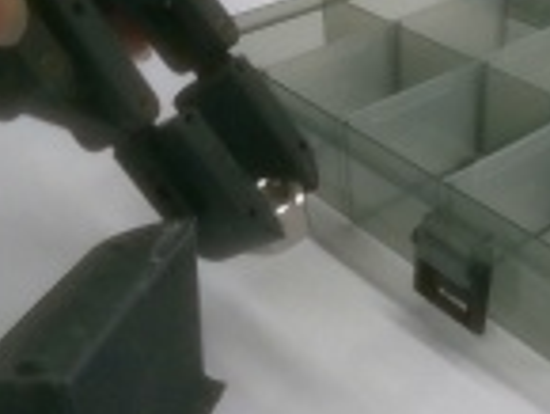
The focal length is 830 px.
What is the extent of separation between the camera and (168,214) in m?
0.205

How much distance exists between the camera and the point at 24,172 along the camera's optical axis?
0.337m

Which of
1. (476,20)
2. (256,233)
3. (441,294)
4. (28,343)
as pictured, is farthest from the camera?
(476,20)

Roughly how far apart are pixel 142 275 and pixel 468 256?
0.149 meters

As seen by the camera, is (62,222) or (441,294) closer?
(441,294)

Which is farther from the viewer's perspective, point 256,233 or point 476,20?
point 476,20

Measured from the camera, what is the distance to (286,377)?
0.765 feet

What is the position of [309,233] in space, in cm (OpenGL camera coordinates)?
(1.3, -0.9, -28.5)

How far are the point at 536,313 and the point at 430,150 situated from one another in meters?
0.091

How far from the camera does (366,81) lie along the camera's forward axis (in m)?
0.325

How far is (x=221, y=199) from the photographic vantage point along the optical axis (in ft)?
0.642

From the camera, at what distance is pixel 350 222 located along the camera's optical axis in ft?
0.934

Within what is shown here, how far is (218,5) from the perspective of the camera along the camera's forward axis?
0.708ft

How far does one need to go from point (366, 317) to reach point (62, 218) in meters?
0.123

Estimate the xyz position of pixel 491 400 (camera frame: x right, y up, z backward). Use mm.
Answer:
(58, -52, -216)

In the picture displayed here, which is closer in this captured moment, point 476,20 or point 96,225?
point 96,225

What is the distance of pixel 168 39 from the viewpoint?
0.720ft

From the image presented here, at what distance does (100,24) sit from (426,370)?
0.410 feet

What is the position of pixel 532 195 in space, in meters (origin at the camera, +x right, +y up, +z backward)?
(0.083, 0.004, -0.255)

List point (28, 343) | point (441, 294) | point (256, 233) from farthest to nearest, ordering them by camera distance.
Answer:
point (441, 294) > point (256, 233) > point (28, 343)

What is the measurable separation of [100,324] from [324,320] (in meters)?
0.178

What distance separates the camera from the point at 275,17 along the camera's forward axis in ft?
1.112

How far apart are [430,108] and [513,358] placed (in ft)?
0.311
